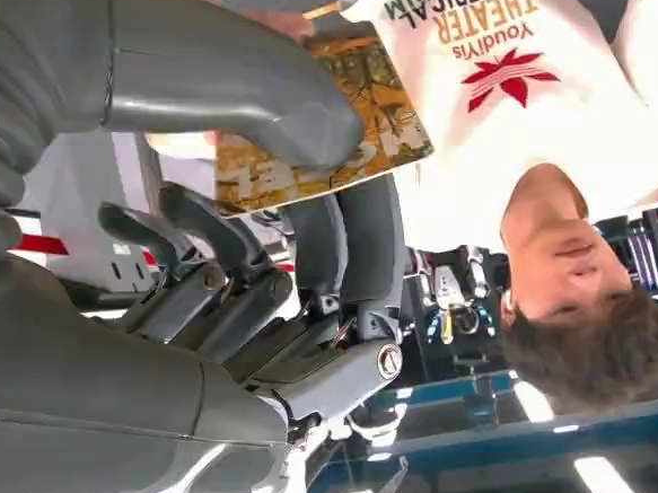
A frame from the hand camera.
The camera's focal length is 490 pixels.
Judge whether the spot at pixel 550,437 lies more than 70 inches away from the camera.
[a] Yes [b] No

[a]

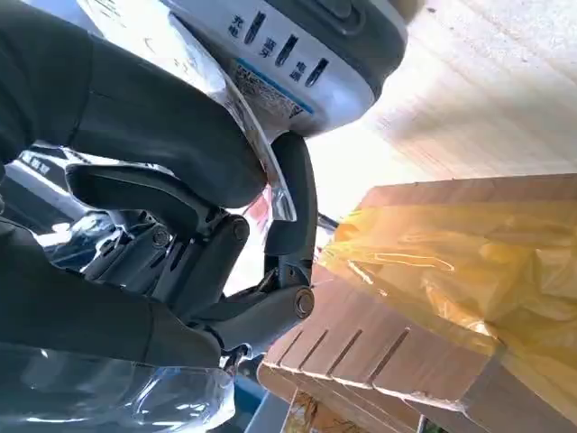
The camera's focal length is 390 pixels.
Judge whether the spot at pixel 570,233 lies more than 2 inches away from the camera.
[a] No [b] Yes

[b]

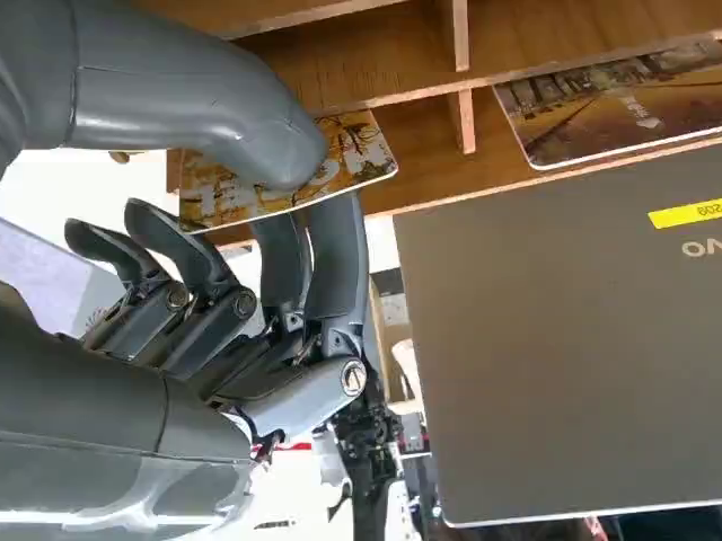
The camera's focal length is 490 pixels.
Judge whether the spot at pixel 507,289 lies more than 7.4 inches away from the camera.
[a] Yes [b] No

[a]

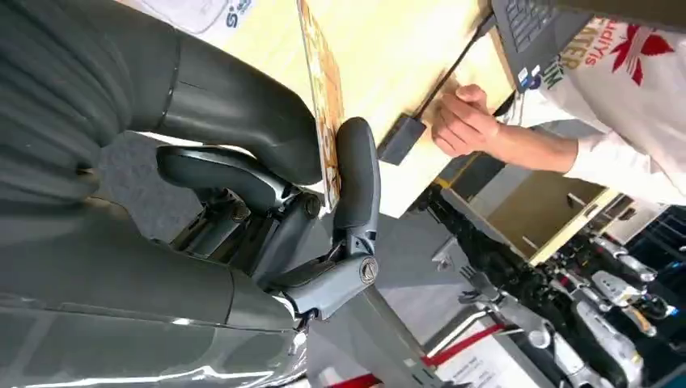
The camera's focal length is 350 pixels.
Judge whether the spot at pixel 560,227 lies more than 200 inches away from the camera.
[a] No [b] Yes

[a]

